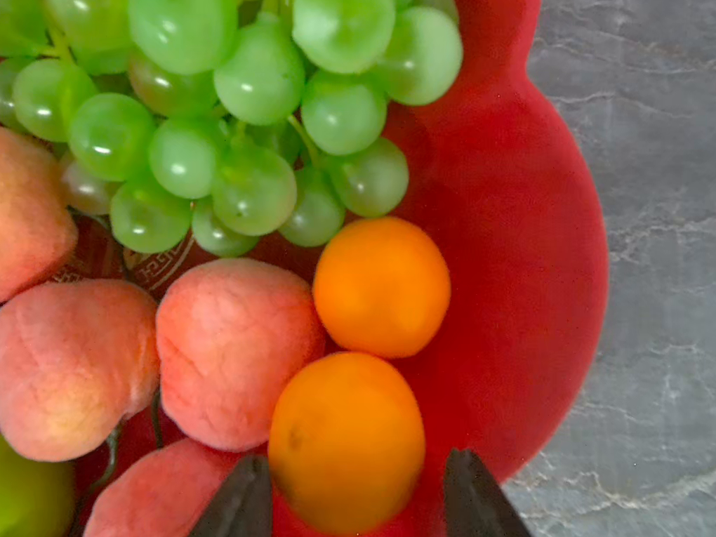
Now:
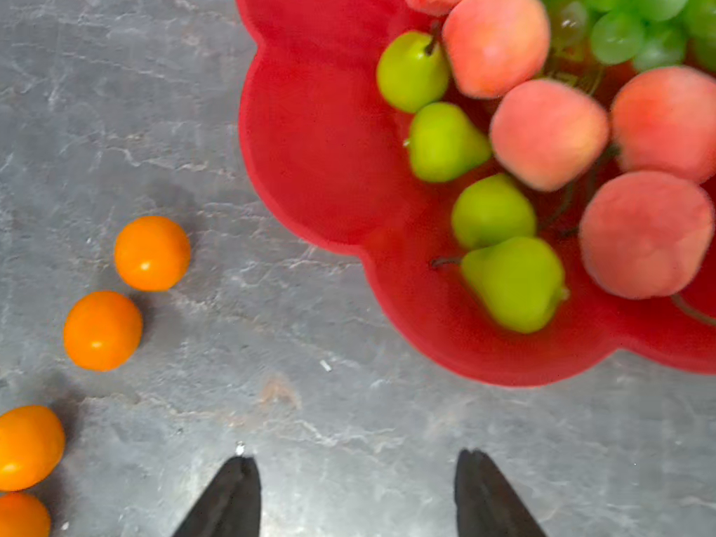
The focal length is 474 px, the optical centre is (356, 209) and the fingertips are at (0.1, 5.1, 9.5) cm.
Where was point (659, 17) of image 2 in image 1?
[187, 195]
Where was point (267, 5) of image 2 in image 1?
out of view
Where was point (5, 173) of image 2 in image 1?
out of view
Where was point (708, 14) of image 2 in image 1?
[233, 208]
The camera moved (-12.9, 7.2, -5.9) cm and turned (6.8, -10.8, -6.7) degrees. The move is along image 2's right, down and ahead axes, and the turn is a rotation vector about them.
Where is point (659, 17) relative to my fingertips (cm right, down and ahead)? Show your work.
Match in image 1: (187, 195)
Lens distortion: small
With the camera's turn undone = (187, 195) rotated by (-6.8, 10.8, 6.7) degrees = (282, 237)
Shift in x = 282 - 659 = -377 px
Pixels from centre = 282 - 356 = -74 px
Depth = (focal length × move right - pixels from centre × move ahead) / shift = (474 × (-12.9) - (-74) × (-5.9)) / (-377) = (-6114.6 - 436.6) / (-377) = -6551.2 / (-377) = 17.4 cm
Right of the camera ≈ 11.2 cm
Down from the camera ≈ -6.6 cm
Offset = (right, down, depth) - fingertips = (11.2, -6.6, 17.4) - (0.1, 5.1, 9.5) = (11.1, -11.7, 7.9) cm
Would the fingertips close on that exact spot? no
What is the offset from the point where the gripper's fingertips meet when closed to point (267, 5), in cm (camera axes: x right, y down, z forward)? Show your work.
Match in image 1: out of view, so can't triangulate
Depth by eye ≈ 19.6 cm
Right of the camera ≈ -3.7 cm
Down from the camera ≈ -7.8 cm
Offset = (right, down, depth) - fingertips = (-3.7, -7.8, 19.6) - (0.1, 5.1, 9.5) = (-3.8, -12.9, 10.1) cm
Would the fingertips close on that exact spot? no
